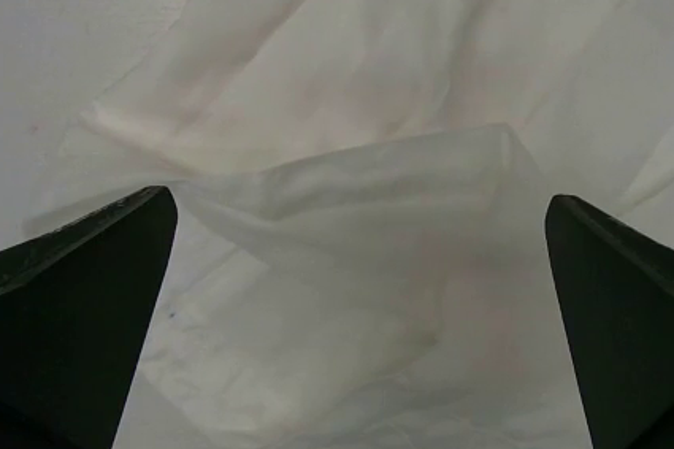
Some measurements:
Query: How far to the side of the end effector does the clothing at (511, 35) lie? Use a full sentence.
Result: Relative to the jaws, the side-to-side position of the clothing at (511, 35) is 6.8 cm to the right.
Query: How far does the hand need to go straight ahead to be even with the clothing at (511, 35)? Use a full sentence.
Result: Ignoring sideways offset, the clothing at (511, 35) is ahead of the fingertips along the tool axis by 15.2 cm.
